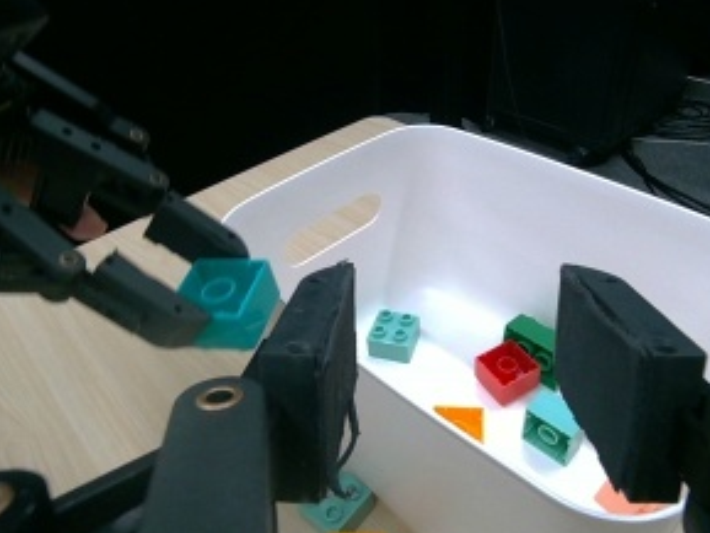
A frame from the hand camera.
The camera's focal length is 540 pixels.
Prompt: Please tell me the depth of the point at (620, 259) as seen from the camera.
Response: That's 0.303 m.

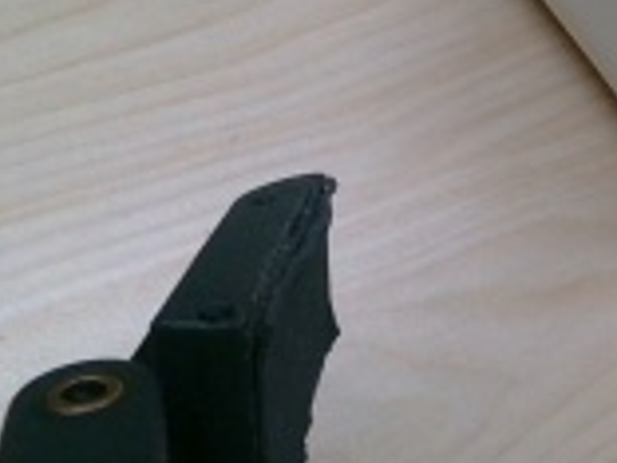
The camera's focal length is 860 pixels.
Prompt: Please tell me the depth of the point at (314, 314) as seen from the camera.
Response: That's 0.094 m.

